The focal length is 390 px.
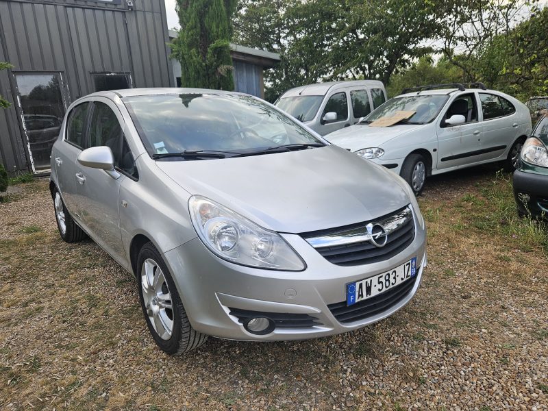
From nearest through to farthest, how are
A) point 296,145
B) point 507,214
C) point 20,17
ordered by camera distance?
point 296,145, point 507,214, point 20,17

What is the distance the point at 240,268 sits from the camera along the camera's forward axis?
1.81 metres

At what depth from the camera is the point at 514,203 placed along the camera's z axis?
467cm

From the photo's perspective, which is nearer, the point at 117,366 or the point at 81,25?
the point at 117,366

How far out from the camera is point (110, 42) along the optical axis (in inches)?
347

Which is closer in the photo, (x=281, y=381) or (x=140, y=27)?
(x=281, y=381)

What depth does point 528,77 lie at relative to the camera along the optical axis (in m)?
7.57

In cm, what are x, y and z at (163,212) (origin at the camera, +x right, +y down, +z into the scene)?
(-58, 4, 207)

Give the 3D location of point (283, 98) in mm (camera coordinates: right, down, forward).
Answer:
(212, -2271, 8367)

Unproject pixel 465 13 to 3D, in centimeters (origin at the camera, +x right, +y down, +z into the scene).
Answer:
(426, -428, 873)

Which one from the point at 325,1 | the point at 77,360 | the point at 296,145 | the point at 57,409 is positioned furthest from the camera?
the point at 325,1

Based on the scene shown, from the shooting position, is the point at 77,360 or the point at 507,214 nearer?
the point at 77,360

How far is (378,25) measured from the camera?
10.7 m

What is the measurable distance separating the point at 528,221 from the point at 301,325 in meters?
3.04

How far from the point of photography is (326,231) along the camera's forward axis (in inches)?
75.0

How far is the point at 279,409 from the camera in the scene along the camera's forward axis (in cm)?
192

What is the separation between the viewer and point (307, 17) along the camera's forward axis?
52.3 ft

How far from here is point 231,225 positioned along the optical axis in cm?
189

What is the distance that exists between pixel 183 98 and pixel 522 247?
3.31m

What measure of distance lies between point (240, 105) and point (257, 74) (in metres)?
9.33

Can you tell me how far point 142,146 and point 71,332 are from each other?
133 centimetres

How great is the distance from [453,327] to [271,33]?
20373mm

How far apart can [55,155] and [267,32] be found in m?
18.6
